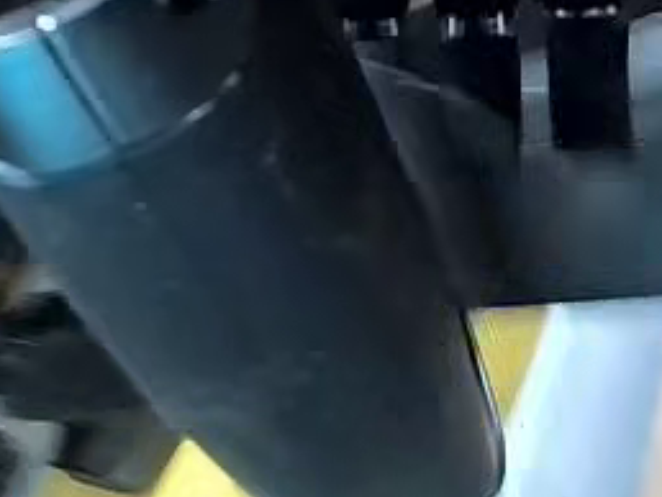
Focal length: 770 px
Which sits in front relative to the camera, the point at (460, 493) or the point at (368, 272)?

point at (368, 272)

Identify the one closer to the camera: the point at (465, 85) or the point at (291, 362).

point at (291, 362)

How much distance separates the camera from the point at (465, 57)? I need it in millimetres. A rough figure will do. Digits only.

108

Compute the norm of the vector from the point at (460, 493) to the point at (198, 103). I need it in millimetres. A rough figure will do. Digits only.

66

If I'm looking through this camera, how far away is the point at (198, 103)? I need it in millimetres. A rough figure will do. Digits only.

58

Calculate the distance from the point at (527, 180) to the point at (465, 85). I need it in millimetres. A rough figure will do. Digits only.

16

